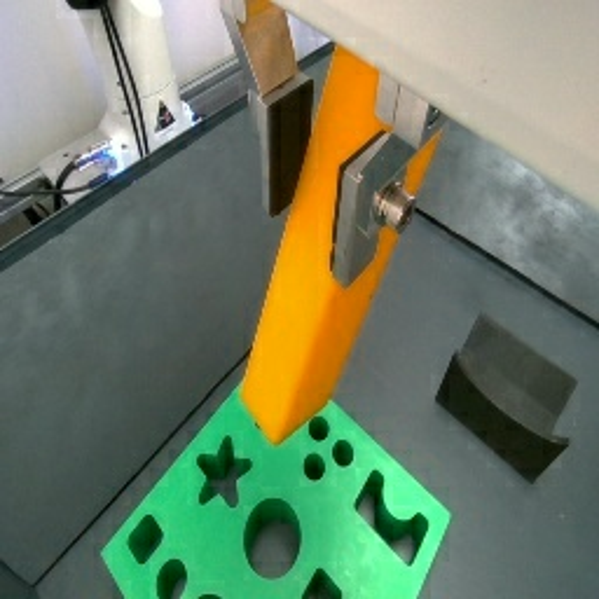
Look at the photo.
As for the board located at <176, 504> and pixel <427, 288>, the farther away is pixel <427, 288>.
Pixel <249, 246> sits 493 millimetres from the camera.
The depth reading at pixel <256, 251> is 499 millimetres.
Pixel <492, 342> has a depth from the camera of 470 millimetres.
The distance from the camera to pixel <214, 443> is 380 millimetres.
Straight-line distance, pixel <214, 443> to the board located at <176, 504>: 55 millimetres.
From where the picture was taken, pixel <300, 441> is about 380 millimetres away.
